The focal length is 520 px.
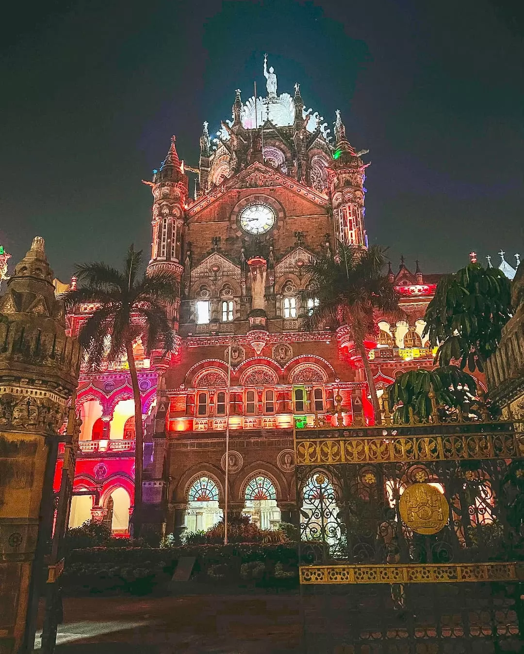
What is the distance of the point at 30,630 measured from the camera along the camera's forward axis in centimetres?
674

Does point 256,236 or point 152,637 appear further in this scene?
point 256,236

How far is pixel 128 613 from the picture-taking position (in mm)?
12609

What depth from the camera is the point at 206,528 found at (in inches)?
1083

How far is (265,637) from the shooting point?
930cm

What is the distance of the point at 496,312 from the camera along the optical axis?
9.94 m

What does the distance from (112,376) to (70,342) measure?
24.4 m

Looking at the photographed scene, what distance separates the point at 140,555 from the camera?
18.6 metres

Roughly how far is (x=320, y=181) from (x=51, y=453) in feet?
162

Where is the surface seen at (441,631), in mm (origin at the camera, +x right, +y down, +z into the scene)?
(2406, 4089, 7023)

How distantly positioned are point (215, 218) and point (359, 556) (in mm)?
30822

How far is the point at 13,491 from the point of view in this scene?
23.1 ft

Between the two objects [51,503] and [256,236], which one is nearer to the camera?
[51,503]

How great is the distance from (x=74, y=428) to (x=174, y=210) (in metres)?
29.1

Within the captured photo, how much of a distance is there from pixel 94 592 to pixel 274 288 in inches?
806

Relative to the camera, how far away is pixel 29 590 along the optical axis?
22.4ft

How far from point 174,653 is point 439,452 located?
202 inches

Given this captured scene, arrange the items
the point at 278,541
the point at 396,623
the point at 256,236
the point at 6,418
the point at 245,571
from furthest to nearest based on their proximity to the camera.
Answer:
the point at 256,236 → the point at 278,541 → the point at 245,571 → the point at 396,623 → the point at 6,418

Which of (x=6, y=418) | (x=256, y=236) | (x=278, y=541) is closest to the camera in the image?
(x=6, y=418)

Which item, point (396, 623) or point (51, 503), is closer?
point (51, 503)

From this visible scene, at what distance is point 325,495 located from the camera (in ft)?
25.6

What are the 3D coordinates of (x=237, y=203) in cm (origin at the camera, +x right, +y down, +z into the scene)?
(-172, -850, 3612)

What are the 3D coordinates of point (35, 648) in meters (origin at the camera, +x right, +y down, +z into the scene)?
(-3.58, 5.09, 8.30)
